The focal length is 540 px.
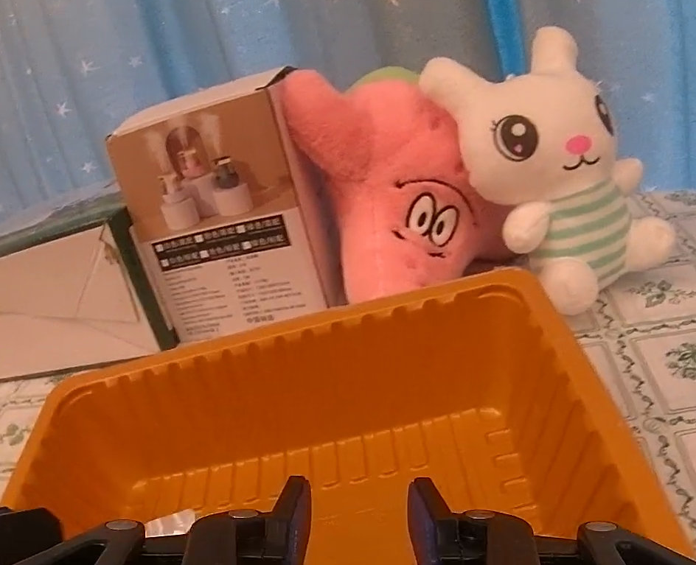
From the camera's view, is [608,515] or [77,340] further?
[77,340]

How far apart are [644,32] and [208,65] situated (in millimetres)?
544

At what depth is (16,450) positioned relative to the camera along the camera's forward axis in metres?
0.361

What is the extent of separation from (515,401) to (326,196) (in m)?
0.226

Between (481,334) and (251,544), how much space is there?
0.652 ft

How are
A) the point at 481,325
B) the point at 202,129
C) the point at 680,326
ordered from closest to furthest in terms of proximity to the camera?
the point at 481,325 < the point at 680,326 < the point at 202,129

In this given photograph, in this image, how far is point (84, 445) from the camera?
274 millimetres

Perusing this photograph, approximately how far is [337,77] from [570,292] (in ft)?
1.349

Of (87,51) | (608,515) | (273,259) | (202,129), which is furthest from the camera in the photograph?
(87,51)

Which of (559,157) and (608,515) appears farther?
(559,157)

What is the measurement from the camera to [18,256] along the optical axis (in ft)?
1.336

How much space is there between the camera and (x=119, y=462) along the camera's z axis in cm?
28.9

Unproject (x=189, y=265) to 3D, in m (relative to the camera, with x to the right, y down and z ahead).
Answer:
(-0.122, -0.015, 0.415)

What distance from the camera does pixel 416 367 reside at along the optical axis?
274 mm

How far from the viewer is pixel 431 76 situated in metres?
0.357

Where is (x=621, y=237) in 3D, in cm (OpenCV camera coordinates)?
(18.4, -3.5, 34.1)

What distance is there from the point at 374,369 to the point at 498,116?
177 millimetres

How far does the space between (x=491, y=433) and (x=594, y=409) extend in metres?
0.090

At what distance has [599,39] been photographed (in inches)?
18.13

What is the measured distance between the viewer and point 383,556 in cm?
21.9

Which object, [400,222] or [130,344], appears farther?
[130,344]

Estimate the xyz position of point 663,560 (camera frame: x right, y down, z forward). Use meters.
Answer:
(0.049, 0.041, 0.067)

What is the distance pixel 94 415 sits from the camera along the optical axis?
282 millimetres
